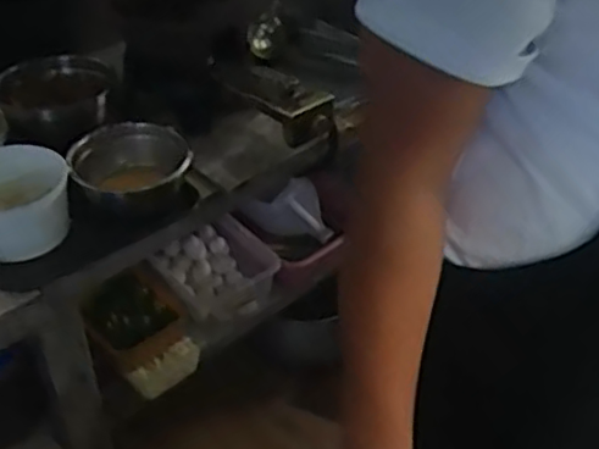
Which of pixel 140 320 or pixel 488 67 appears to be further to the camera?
pixel 140 320

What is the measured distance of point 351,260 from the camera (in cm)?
70.5

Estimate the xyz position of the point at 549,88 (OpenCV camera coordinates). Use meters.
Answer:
(0.172, -0.094, 0.530)

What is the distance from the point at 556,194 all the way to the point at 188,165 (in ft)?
2.405

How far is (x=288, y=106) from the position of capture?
1.273m

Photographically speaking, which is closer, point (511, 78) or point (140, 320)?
point (511, 78)

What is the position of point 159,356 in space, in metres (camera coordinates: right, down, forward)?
(-0.259, 0.244, 1.426)

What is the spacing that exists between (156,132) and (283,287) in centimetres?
45.3

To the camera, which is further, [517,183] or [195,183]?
[195,183]

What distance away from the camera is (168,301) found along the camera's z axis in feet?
5.022

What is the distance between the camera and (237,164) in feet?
4.437

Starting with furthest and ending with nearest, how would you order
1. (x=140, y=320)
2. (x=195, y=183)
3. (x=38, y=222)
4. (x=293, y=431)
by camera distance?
(x=293, y=431), (x=140, y=320), (x=195, y=183), (x=38, y=222)

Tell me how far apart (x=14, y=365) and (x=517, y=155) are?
826 millimetres

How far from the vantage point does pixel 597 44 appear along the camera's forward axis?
0.506 m

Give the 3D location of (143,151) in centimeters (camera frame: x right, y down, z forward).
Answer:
(-25.4, -11.8, 124.9)

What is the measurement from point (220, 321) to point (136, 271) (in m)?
0.197

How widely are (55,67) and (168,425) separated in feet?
2.826

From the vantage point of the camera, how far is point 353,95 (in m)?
1.478

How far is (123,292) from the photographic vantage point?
5.021 feet

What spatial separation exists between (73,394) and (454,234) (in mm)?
802

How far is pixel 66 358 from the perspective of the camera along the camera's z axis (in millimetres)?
1172

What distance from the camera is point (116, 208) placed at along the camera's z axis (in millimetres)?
1193

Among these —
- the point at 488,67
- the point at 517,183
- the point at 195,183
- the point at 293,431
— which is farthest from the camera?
the point at 293,431
